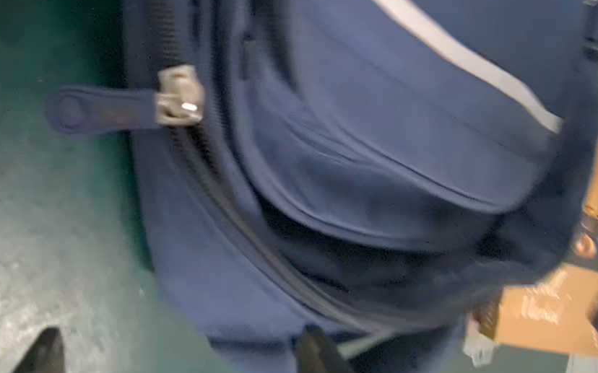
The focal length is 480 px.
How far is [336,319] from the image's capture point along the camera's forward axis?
7.10 inches

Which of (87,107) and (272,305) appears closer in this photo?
(87,107)

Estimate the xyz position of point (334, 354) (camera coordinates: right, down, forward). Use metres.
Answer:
(0.005, 0.028, 0.102)

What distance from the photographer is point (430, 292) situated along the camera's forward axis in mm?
226

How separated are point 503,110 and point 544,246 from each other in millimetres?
81

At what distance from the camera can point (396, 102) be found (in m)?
0.189

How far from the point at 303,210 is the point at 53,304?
9.0 cm

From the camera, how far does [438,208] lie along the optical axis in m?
0.242

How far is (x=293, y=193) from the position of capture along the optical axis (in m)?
0.168

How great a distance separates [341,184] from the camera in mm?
188

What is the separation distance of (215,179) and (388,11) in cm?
8.4

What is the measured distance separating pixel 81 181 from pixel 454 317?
0.162 metres

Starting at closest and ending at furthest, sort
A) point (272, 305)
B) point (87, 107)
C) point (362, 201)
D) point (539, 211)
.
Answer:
point (87, 107) < point (272, 305) < point (362, 201) < point (539, 211)

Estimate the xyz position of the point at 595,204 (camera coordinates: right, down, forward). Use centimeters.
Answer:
(23.6, 0.7, 48.2)

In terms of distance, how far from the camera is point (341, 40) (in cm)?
15.9

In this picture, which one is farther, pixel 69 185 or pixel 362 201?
pixel 362 201

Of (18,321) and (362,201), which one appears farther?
(362,201)

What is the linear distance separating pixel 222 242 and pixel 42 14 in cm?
8.6

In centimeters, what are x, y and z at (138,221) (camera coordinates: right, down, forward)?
(-6.0, 1.3, 17.8)

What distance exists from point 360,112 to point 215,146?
0.057 meters

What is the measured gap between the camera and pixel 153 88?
12.8 cm

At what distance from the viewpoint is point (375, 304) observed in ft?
0.657

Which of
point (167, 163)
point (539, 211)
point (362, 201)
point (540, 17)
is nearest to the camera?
point (167, 163)
